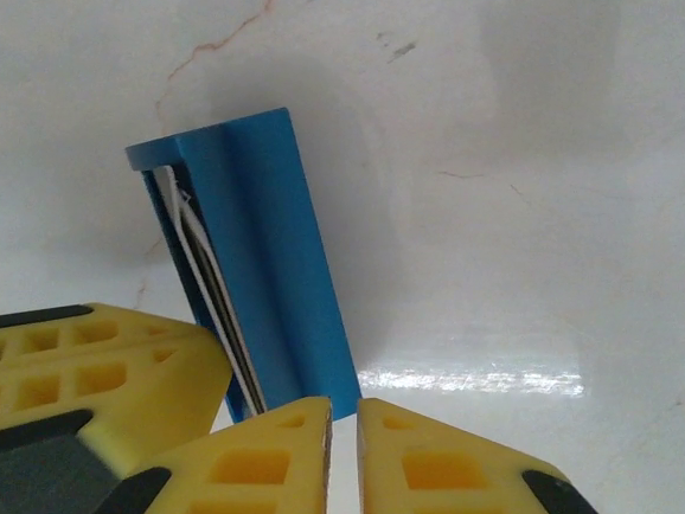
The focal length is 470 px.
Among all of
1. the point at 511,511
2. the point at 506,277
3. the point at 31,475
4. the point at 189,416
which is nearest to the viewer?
the point at 511,511

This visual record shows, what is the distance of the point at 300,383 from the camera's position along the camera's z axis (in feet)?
0.442

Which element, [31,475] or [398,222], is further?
[398,222]

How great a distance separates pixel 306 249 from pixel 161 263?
2.89 inches

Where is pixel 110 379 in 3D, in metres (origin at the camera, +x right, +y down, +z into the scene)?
(-0.054, 0.028, 0.107)

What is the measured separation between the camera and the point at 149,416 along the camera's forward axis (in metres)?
0.098

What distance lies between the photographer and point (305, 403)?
0.086m

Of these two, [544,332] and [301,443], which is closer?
[301,443]

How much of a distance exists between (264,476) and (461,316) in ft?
0.273

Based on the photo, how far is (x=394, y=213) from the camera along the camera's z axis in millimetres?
134

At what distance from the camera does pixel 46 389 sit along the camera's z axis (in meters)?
0.101

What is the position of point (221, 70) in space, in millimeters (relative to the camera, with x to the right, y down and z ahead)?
(-36, -55, 135)

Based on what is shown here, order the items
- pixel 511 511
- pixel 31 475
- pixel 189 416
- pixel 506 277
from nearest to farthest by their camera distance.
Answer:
pixel 511 511 → pixel 31 475 → pixel 189 416 → pixel 506 277

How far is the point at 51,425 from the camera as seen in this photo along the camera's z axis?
8.8 cm

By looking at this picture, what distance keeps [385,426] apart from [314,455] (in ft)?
0.047

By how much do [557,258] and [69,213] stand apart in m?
0.175

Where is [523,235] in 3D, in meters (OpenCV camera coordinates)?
(0.048, -0.006, 0.123)

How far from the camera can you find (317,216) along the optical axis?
143 mm

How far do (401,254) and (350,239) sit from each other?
0.053 feet

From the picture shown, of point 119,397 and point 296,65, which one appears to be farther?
point 296,65

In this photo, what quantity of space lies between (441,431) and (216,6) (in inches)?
4.83

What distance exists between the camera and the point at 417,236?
13.4cm

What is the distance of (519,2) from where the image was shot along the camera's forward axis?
0.103 meters
